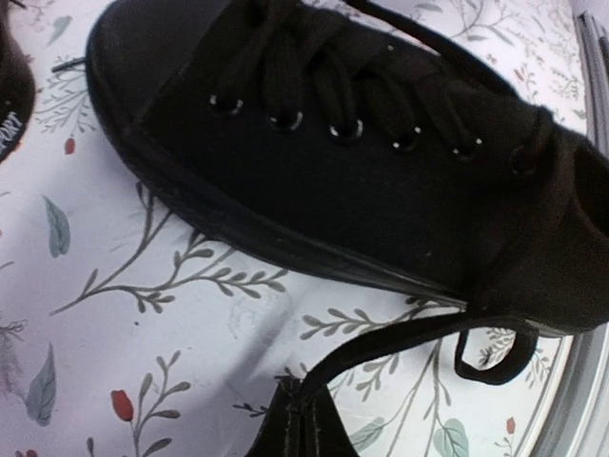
Estimate the distance that separates the surface at (282, 377) and the surface at (401, 103). Report lengths in inches. Return JSON. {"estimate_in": 3.5}
Depth estimate for the surface at (282, 377), please. Report lengths in inches. Return JSON. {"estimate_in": 3.8}
please estimate depth for the surface at (147, 430)
Report lengths in inches. Return JSON. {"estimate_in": 3.3}
